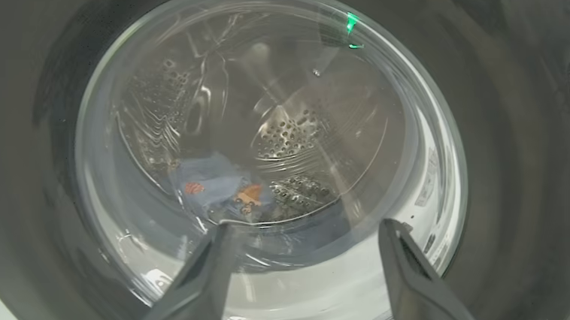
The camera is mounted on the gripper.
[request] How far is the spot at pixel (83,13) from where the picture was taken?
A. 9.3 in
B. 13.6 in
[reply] A
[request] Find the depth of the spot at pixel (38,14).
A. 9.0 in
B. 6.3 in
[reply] A
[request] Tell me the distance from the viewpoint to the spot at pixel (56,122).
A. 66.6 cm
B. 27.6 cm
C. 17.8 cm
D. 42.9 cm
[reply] B
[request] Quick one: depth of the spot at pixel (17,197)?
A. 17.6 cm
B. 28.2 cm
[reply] B
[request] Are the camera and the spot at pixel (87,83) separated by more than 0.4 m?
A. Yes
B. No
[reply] B
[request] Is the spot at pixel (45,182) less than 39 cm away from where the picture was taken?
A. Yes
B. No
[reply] A
